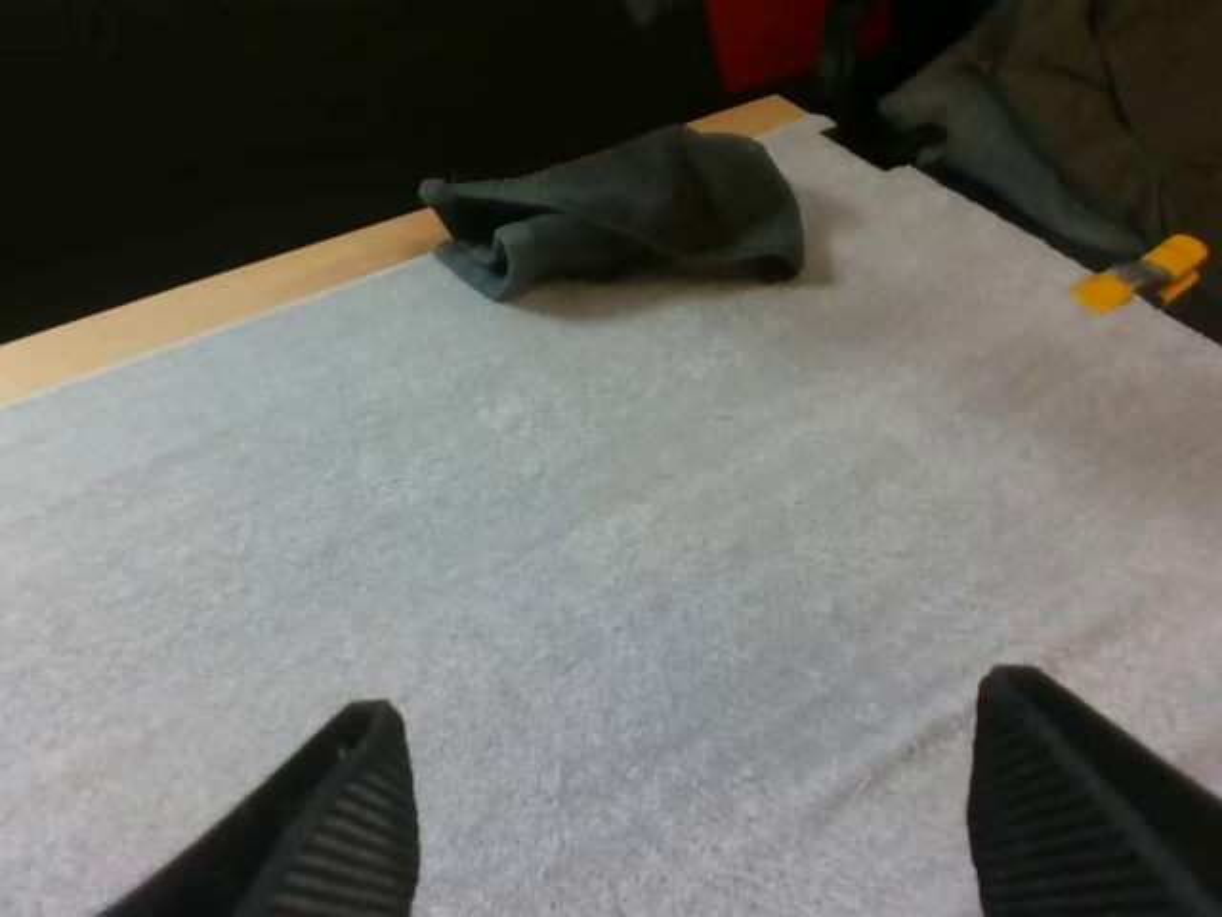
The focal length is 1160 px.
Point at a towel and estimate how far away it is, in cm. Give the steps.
Pixel: (632, 209)
Edge pixels: (444, 225), (794, 197)
Size in the image = √((794 - 444)² + (225 - 197)²) = 351 px
True size ≈ 22.6 cm
Depth = focal length × true size / size in the image = 1160 × 22.6 / 351 = 74.7 cm
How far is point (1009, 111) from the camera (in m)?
0.990
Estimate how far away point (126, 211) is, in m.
0.713
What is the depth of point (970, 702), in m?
0.505
